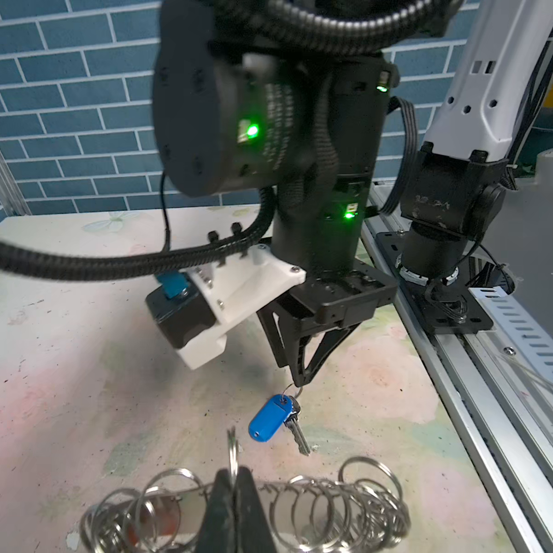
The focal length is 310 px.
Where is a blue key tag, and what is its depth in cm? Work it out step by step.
Pixel: (268, 419)
Opposite edges: (252, 438), (288, 398)
Apparent size = √((288 - 252)² + (438 - 398)²) = 54 px
Real size ≈ 4.6 cm
Depth = focal length × real size / apparent size = 310 × 4.6 / 54 = 26.4 cm
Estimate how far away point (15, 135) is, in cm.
62.6
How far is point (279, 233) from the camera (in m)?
0.182
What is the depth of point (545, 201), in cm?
53.1
